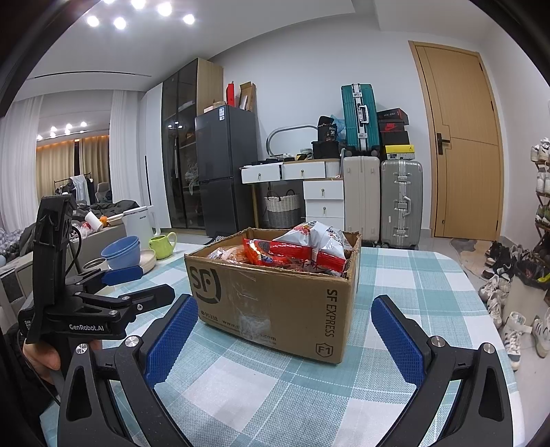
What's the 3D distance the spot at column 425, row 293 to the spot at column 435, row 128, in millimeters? The vector from the spot at column 425, row 293 to the spot at column 435, row 128 has a length of 2765 mm.
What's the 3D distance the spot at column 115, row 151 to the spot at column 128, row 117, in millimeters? The vector from the spot at column 115, row 151 to the spot at column 128, row 117 has a length of 760 mm.
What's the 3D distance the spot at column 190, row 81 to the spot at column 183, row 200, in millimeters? The vector from the spot at column 190, row 81 to the spot at column 183, row 200 has a length of 2118 mm.
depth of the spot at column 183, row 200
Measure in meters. Along the camera's viewing axis, the spot at column 183, row 200 is 3.327 m out.
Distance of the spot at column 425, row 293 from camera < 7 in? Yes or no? no
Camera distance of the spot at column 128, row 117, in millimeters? The estimated depth of the spot at column 128, row 117 from the camera is 2768 mm.
